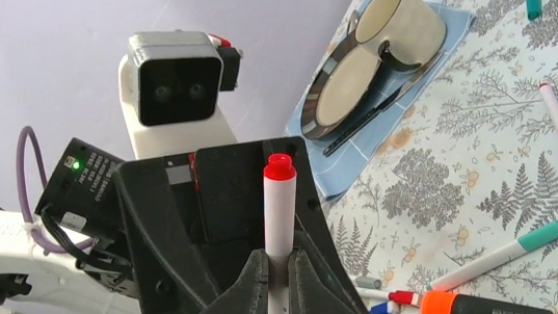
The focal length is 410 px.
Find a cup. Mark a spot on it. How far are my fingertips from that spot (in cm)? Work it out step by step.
Where the fingertips would meet: at (281, 258), depth ≈ 14.9 cm
Cup: at (399, 27), depth ≈ 49.1 cm
Ahead = object depth - fingertip depth = 49.1 - 14.9 = 34.2 cm
Right of the fingertips ≈ 14.0 cm
Down from the fingertips ≈ -23.5 cm
Straight-line distance = sqrt(ahead^2 + right^2 + down^2) = sqrt(34.2^2 + 14.0^2 + (-23.5)^2) = 43.8 cm
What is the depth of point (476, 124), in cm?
41.8
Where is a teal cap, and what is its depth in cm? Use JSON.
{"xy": [553, 230], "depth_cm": 29.9}
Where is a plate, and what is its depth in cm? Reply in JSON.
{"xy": [343, 79], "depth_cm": 70.9}
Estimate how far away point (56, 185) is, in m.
0.27
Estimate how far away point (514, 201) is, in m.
0.34
